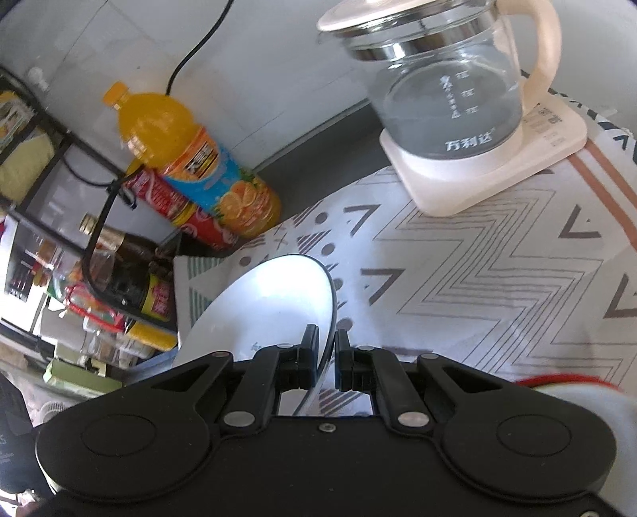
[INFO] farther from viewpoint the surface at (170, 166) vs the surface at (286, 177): surface at (286, 177)
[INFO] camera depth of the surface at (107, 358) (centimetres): 42
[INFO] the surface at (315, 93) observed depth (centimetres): 35
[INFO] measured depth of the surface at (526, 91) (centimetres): 22
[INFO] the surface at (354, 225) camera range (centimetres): 33
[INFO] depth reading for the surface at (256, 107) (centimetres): 36
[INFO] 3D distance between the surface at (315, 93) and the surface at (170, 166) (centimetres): 21
